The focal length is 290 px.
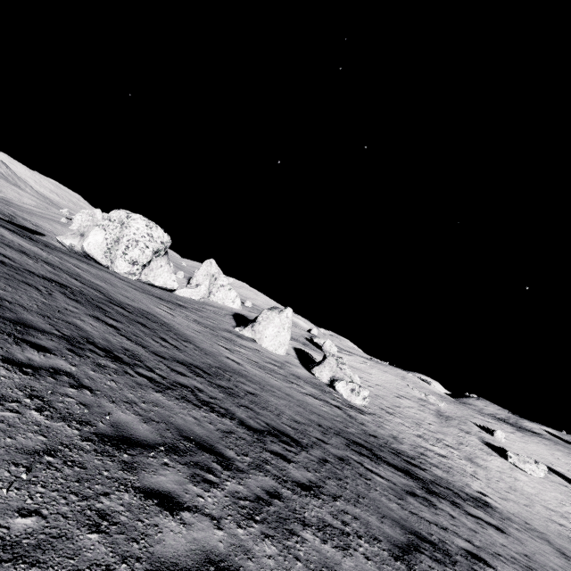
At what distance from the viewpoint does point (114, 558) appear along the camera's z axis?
8.32ft

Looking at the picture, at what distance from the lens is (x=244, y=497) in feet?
15.0

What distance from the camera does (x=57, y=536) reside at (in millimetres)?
2449

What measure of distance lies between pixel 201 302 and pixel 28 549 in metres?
41.7

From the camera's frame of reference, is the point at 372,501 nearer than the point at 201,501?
No

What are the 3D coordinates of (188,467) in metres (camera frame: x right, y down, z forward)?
(-1.52, 2.86, 4.48)

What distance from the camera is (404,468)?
1352 centimetres

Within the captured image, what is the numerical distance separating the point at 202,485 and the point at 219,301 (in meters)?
47.6

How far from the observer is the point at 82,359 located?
6.07m

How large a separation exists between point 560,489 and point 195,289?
48045mm

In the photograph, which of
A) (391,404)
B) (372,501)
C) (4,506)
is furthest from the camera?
(391,404)

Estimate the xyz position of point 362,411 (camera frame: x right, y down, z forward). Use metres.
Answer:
(6.10, 9.98, 22.56)

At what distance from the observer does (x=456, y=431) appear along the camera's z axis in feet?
105

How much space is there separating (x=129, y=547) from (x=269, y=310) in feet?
88.9

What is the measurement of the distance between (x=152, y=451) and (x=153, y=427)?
74 cm

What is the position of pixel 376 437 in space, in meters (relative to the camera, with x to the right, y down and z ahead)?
(5.49, 9.13, 17.14)

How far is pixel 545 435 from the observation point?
180 feet

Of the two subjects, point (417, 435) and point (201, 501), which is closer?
point (201, 501)

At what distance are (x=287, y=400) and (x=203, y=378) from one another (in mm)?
5639

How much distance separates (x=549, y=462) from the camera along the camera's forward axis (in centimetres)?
3516

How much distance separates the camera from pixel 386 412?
89.7ft

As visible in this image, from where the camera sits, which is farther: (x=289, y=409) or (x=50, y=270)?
(x=50, y=270)

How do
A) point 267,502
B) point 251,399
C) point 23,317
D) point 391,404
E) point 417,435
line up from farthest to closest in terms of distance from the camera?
point 391,404 > point 417,435 > point 251,399 > point 23,317 > point 267,502
